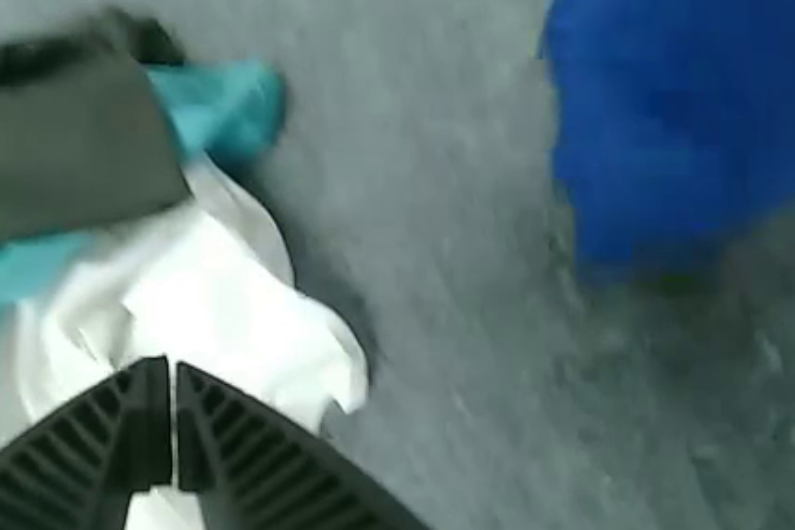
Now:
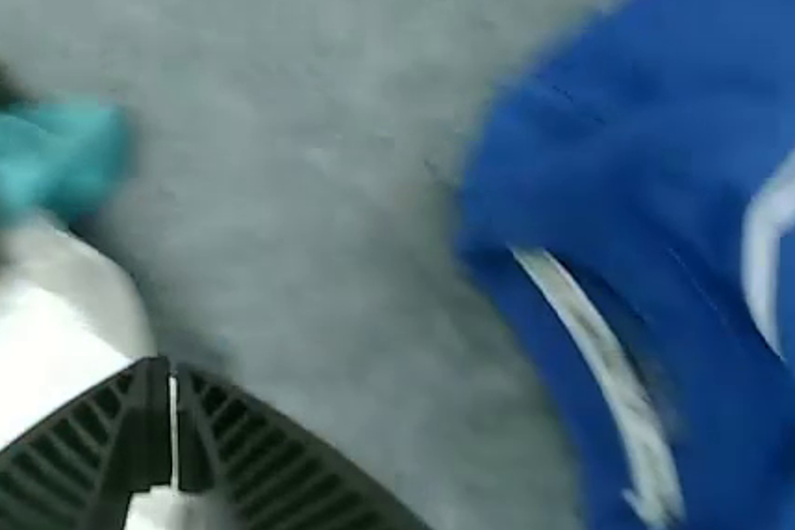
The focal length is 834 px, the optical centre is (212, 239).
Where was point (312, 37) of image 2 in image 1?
[461, 22]
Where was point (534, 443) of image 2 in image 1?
[642, 393]
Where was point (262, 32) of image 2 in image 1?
[414, 15]
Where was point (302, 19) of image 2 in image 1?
[453, 5]
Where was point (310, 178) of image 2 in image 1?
[450, 148]
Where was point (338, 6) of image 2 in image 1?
out of view
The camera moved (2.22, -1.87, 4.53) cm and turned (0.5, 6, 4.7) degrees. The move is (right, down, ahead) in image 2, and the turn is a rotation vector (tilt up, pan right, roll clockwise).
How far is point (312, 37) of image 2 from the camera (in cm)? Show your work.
In image 1: (461, 22)
Lens distortion: small
Without the rotation = (461, 22) rotated by (-0.5, -6, -4.7) degrees = (350, 19)
Parallax in x = 350 - 312 = 38 px
Pixels from centre = 350 - 212 = 138 px
Depth = (focal length · move right - pixels from centre · move ahead) / parallax = (834 · 2.22 - 138 · 4.53) / 38 = (1851.48 - 625.14) / 38 = 1226.34 / 38 = 32.3 cm
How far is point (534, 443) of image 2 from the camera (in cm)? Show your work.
In image 1: (642, 393)
Lens distortion: small
Without the rotation = (642, 393) rotated by (-0.5, -6, -4.7) degrees = (548, 362)
Parallax in y = 362 - 443 = -81 px
Pixels from centre = 362 - 239 = 123 px
Depth = (focal length · move down - pixels from centre · move ahead) / parallax = (834 · (-1.87) - 123 · 4.53) / (-81) = (-1559.58 - 557.19) / (-81) = -2116.77 / (-81) = 26.1 cm
